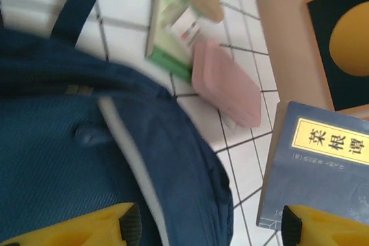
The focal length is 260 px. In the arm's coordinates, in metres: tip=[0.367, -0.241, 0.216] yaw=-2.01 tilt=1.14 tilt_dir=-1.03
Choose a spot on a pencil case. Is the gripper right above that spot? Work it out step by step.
Pencil case: pixel (226, 84)
Going straight down, the gripper lands at: (23, 222)
Error right in the image: about 0.216 m
Error up in the image: about 0.211 m
Image right, in the arm's axes = (cos(yaw), sin(yaw)) = (cos(-2.01), sin(-2.01)) = (-0.425, -0.905)
Image up, in the arm's axes = (-sin(yaw), cos(yaw)) = (0.905, -0.425)
Move = error right * image right + error up * image up = 0.216 * (-0.425, -0.905) + 0.211 * (0.905, -0.425) = (0.099, -0.285) m
New position = tip + move = (0.367, -0.241) + (0.099, -0.285) = (0.466, -0.526) m
Length of the move = sqrt(0.099^2 + (-0.285)^2) = 0.302 m
Lined up (within 0.02 m)? 0.302 >= 0.02, so no
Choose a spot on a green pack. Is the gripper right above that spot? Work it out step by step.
Green pack: pixel (170, 30)
Going straight down, the gripper lands at: (23, 222)
Error right in the image: about 0.117 m
Error up in the image: about 0.267 m
Image right, in the arm's axes = (cos(yaw), sin(yaw)) = (cos(-2.01), sin(-2.01)) = (-0.425, -0.905)
Image up, in the arm's axes = (-sin(yaw), cos(yaw)) = (0.905, -0.425)
Move = error right * image right + error up * image up = 0.117 * (-0.425, -0.905) + 0.267 * (0.905, -0.425) = (0.192, -0.219) m
New position = tip + move = (0.367, -0.241) + (0.192, -0.219) = (0.559, -0.460) m
Length of the move = sqrt(0.192^2 + (-0.219)^2) = 0.291 m
Lined up (within 0.02 m)? 0.291 >= 0.02, so no
